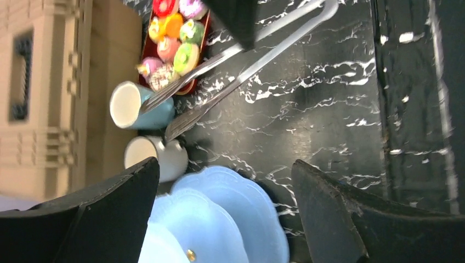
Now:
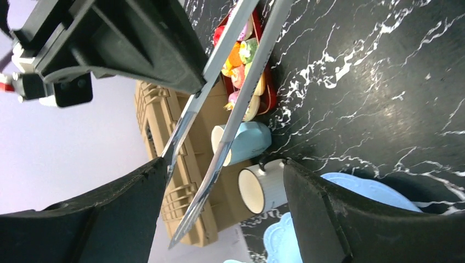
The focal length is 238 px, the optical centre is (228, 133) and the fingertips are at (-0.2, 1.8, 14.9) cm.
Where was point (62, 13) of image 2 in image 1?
out of view
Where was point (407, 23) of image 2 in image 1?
[315, 88]
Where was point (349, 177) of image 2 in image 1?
[234, 174]
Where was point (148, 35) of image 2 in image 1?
out of view
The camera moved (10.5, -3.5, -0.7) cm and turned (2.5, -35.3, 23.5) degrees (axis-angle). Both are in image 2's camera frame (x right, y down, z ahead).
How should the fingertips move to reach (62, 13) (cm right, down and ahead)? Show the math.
Match in image 1: out of view, so can't triangulate
Depth: about 15.2 cm
Right of the camera: about -10.8 cm
Down from the camera: about -7.8 cm
From the fingertips = (right, down, depth) - fingertips = (-10.8, -7.8, 15.2) - (-0.2, 1.8, 14.9) = (-10.6, -9.6, 0.3) cm
Would the fingertips close on that exact spot? no
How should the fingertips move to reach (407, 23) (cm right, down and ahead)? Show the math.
Match in image 1: (315, 88)
Lens distortion: small
Corrected for the turn = (315, 88) rotated by (-2.5, 35.3, -23.5) degrees = (512, -13)
Shift in x = 512 - 407 = 105 px
Pixels from centre = 512 - 228 = 284 px
Depth = (focal length * move right - pixels from centre * move ahead) / shift = (238 * 10.5 - 284 * (-0.7)) / 105 = (2499 - (-198.8)) / 105 = 2697.8 / 105 = 25.7 cm
Right of the camera: about 19.7 cm
Down from the camera: about -12.1 cm
From the fingertips = (right, down, depth) - fingertips = (19.7, -12.1, 25.7) - (-0.2, 1.8, 14.9) = (19.9, -13.9, 10.8) cm
Would the fingertips close on that exact spot? no
